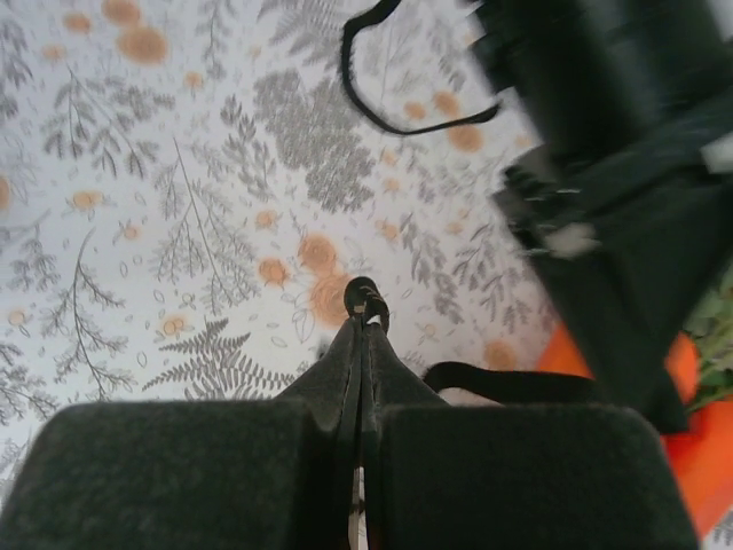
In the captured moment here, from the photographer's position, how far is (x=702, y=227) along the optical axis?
13.7 centimetres

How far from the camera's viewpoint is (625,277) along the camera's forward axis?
140mm

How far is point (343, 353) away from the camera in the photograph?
0.110 meters

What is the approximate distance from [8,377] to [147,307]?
8.9 cm

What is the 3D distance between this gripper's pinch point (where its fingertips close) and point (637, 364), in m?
0.098

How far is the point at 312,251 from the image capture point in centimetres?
36.5

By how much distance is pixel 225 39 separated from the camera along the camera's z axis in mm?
417

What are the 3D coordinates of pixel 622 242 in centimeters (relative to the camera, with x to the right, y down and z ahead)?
(7.2, -0.9, 12.7)

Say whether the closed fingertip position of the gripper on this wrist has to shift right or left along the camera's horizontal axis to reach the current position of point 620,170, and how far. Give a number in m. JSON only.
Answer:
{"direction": "right", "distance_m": 0.066}

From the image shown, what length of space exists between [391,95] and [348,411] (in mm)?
421

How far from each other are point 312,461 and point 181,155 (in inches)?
14.61

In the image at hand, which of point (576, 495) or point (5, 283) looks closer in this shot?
point (576, 495)

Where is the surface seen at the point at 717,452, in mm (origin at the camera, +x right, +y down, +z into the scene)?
(227, 116, 290)

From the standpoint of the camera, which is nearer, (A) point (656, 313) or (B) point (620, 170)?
(B) point (620, 170)

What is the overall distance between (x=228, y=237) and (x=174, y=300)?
0.063 meters

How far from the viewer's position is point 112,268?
0.320 metres

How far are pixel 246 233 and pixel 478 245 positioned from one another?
8.00 inches

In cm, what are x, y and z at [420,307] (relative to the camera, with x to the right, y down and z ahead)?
(4.3, 2.8, 37.3)

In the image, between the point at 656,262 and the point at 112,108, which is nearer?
the point at 656,262

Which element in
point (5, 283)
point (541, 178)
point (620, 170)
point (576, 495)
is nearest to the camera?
point (576, 495)

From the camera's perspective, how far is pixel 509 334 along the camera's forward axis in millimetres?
387

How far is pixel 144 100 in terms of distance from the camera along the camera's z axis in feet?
1.227

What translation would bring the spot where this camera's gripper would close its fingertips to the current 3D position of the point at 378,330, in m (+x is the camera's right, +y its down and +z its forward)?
(0.005, -0.002, -0.018)

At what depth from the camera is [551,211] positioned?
0.122 m

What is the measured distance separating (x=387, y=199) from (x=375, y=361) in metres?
0.309

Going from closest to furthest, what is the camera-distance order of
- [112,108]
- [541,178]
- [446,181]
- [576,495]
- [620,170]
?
[576,495], [620,170], [541,178], [112,108], [446,181]

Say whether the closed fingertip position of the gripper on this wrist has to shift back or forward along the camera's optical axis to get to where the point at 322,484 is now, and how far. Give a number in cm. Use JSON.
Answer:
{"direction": "back", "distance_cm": 9.6}
